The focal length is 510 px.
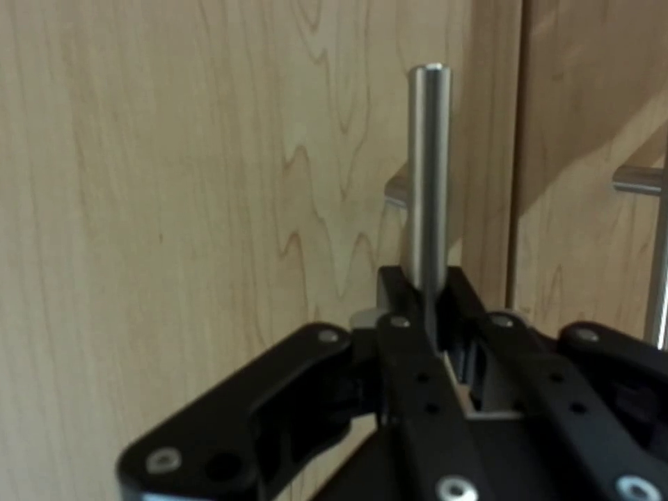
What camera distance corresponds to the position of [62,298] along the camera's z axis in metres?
0.165

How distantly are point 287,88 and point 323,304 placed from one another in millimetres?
75

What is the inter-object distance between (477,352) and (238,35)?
11.7 centimetres

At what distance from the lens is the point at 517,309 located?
204 mm

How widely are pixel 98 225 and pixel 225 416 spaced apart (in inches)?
3.77

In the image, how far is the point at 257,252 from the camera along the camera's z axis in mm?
175

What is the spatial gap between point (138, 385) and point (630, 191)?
0.639 feet

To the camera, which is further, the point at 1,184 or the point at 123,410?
the point at 123,410

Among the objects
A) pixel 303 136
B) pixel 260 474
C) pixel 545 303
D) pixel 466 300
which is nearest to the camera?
pixel 260 474

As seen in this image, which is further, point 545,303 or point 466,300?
point 545,303

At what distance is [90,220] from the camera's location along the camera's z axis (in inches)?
6.34

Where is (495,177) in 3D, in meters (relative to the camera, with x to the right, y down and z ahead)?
(0.059, -0.027, 0.188)

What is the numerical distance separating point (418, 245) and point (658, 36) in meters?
0.127

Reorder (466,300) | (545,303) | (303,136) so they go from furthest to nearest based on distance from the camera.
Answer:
(545,303) > (303,136) > (466,300)

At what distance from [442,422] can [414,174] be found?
8.1 cm

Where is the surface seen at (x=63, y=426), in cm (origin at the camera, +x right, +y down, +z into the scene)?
(-9.3, 6.1, 17.5)

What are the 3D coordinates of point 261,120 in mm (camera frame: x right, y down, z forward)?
(-23, -42, 165)

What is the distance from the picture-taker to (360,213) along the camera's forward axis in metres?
0.180

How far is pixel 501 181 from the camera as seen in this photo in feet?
0.621

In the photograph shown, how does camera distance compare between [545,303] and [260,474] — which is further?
[545,303]

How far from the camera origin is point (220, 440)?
88 mm

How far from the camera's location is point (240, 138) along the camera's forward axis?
165mm

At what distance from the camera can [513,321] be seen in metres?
0.129
